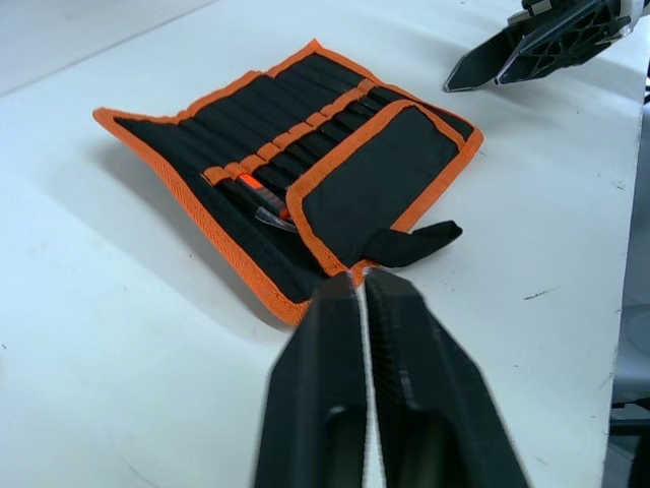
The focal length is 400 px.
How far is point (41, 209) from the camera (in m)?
0.224
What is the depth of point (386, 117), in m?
0.279
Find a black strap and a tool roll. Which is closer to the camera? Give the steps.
Black strap: at (391, 248), depth ~ 21.2 cm
Tool roll: at (306, 167), depth ~ 24.9 cm
Comparison: 21.2 < 24.9
Answer: black strap
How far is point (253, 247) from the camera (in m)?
0.198
